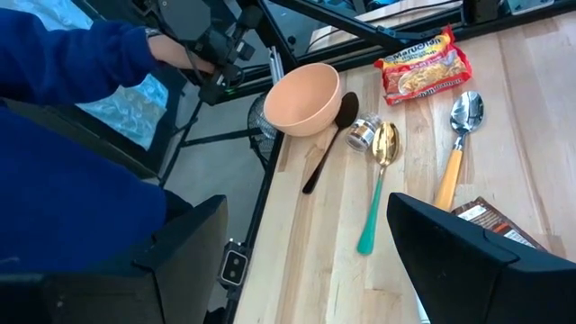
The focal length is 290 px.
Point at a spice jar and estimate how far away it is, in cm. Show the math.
Location: (364, 126)
Endpoints: (354, 149), (372, 112)
Span in the image = √((372 - 354)² + (149 - 112)²) = 41 px
Physical span ≈ 6.4 cm
Distance from the camera = focal length × physical span / span in the image = 290 × 6.4 / 41 = 45.3 cm
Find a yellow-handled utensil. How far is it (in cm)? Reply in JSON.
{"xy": [466, 115], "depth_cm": 40.0}
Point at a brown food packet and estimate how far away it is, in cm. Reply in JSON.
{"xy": [477, 211], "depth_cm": 31.5}
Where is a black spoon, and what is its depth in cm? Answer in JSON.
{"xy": [346, 115], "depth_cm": 52.4}
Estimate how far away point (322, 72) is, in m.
0.536
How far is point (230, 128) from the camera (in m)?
2.262
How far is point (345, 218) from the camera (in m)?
0.426
